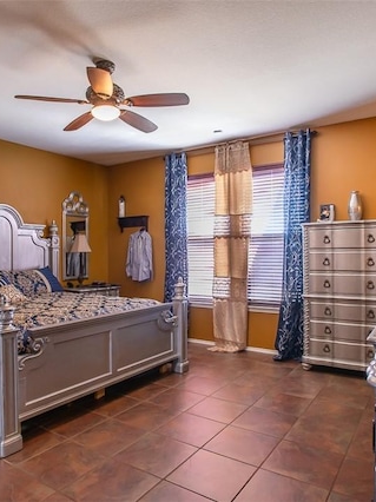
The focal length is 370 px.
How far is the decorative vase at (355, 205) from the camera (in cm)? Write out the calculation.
Endpoints: (355, 190), (355, 220)
Physical size ≈ 31.4 cm
Size in the image = 220 - 190 = 30 px
Distance from the camera = focal length · physical size / size in the image = 370 · 31.4 / 30 = 387.3 cm
